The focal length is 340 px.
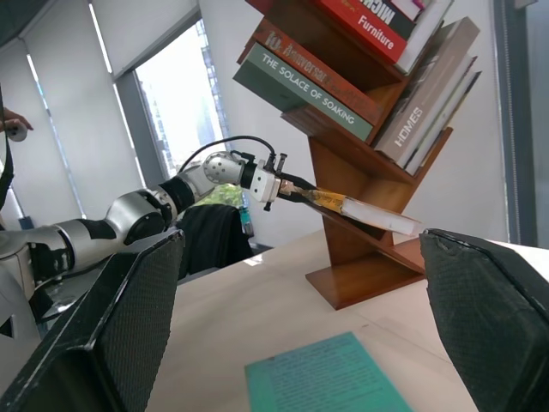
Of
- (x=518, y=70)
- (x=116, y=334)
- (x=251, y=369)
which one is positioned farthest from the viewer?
(x=518, y=70)

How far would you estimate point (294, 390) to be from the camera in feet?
1.248

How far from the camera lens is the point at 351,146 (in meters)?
0.550

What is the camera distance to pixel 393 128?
517 mm

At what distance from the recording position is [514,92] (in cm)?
82.0

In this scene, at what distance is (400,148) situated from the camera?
52.5 centimetres

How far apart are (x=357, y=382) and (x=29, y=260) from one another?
1.302 ft

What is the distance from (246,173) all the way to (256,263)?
0.341 m

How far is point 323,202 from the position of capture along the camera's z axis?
0.492 metres

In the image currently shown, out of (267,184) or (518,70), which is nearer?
(267,184)

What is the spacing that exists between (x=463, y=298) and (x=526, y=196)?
38.12 inches

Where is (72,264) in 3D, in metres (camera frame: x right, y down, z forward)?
(-0.249, 0.073, 0.423)

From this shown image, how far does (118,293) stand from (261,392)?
0.379 m

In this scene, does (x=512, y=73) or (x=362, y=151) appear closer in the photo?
(x=362, y=151)

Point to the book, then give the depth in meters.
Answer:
(360, 209), 0.474 meters

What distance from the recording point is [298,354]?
436 mm

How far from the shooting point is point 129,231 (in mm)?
472

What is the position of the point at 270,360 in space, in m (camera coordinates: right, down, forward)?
(0.001, 0.198, 0.433)
